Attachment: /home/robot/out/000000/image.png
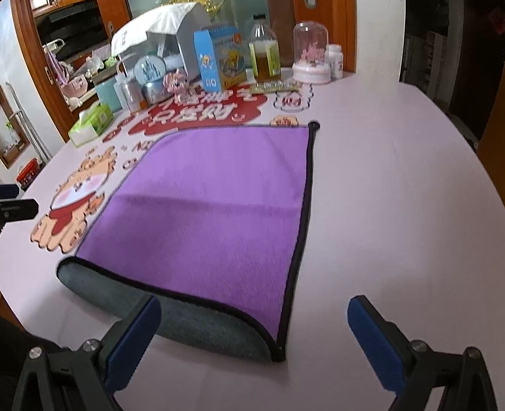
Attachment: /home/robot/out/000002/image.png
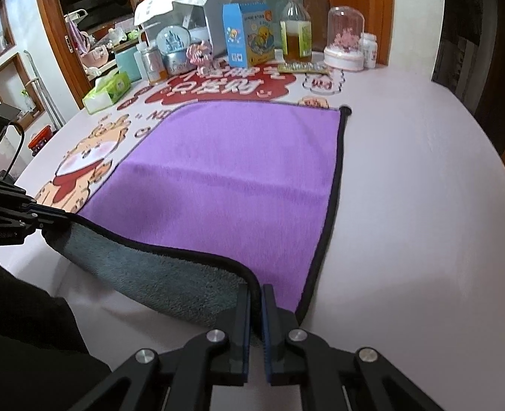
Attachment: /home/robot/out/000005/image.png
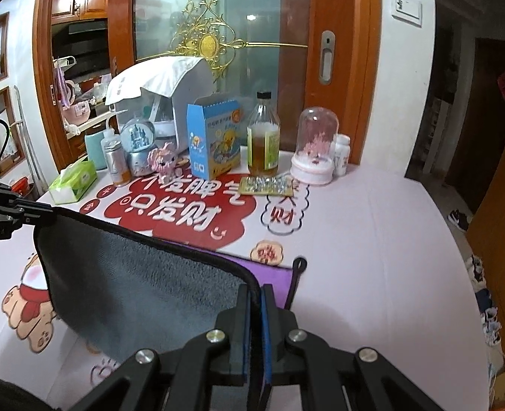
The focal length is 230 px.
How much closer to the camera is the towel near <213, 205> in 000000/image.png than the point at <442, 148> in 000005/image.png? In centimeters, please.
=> 195.1 centimetres
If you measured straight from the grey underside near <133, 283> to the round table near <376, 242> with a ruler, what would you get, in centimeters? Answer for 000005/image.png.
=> 38.3 centimetres
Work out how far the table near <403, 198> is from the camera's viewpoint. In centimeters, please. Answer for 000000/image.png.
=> 24.4 centimetres
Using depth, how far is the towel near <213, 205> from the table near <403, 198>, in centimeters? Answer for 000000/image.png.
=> 23.8 centimetres
